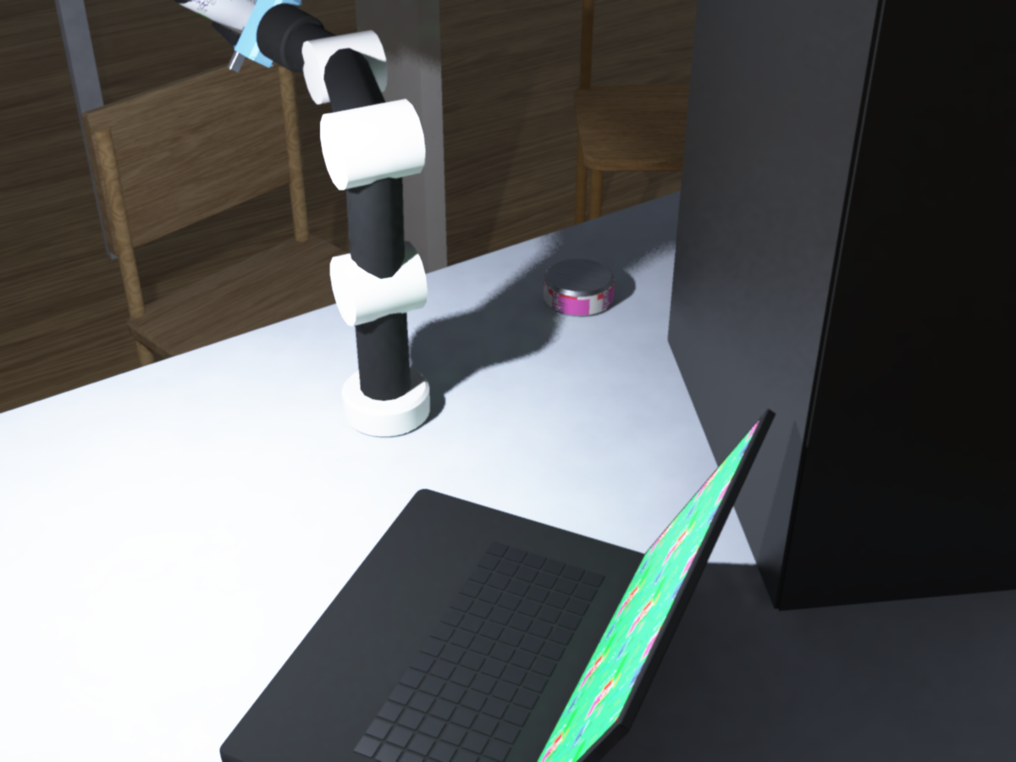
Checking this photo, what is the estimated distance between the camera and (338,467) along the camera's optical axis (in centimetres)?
132.3

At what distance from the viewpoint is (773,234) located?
1.089m

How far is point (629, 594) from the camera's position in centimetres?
111.9

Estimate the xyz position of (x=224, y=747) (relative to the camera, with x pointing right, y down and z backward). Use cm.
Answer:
(-22.3, 28.8, -102.4)

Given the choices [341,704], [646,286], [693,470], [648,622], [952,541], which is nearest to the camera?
[648,622]

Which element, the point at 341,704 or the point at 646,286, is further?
the point at 646,286

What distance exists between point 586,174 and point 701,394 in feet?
6.585

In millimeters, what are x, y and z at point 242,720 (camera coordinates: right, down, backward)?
(-213, 273, -1045)

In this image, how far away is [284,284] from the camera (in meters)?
2.429

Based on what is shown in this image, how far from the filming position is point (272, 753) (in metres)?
1.020

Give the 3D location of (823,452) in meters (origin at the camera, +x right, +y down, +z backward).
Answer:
(0.256, 0.058, -1.057)

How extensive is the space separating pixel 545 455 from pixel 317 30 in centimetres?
55.7

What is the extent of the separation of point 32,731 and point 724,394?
693mm

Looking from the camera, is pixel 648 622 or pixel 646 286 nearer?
pixel 648 622

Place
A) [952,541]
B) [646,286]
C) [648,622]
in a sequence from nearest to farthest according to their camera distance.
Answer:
[648,622] < [952,541] < [646,286]

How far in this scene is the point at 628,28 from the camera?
15.608 feet

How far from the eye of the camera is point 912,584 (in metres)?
1.162

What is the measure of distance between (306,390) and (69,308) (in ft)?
6.530

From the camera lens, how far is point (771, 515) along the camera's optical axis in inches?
45.30

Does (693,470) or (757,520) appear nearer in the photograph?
(757,520)

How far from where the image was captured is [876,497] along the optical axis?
1.094 meters

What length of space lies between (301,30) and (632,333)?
1.687 ft

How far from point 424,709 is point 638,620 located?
200 mm
